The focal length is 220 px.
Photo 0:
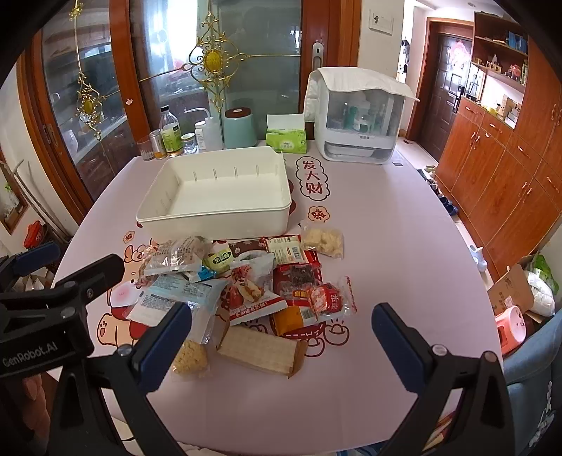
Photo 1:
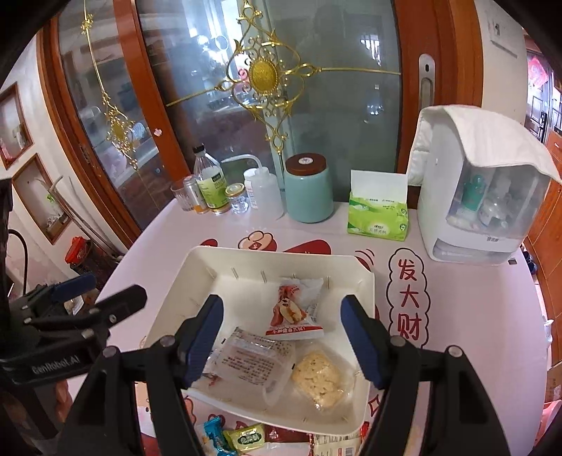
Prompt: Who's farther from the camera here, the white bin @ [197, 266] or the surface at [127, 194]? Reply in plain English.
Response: That would be the surface at [127, 194].

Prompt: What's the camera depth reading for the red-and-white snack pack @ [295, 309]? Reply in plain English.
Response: It's about 11.7 inches away.

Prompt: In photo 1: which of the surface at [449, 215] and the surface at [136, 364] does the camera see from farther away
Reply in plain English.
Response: The surface at [449, 215].

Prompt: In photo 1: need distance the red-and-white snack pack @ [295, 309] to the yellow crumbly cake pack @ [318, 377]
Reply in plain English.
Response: About 4.1 inches apart.

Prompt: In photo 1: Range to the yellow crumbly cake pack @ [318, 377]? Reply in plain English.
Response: It's roughly 9.5 inches from the lens.

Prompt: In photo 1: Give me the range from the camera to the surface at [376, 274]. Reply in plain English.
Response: About 14.5 inches.

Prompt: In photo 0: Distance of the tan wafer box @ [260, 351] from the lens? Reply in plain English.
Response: 11.1 inches, roughly.

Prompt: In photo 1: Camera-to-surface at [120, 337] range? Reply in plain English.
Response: 13.7 inches or so.

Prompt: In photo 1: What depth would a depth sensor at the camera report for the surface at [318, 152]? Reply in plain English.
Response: About 19.1 inches.

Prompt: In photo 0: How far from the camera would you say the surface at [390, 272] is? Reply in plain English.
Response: About 14.9 inches from the camera.

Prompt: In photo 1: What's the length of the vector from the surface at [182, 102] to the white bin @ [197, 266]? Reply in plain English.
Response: Estimated: 17.5 inches.

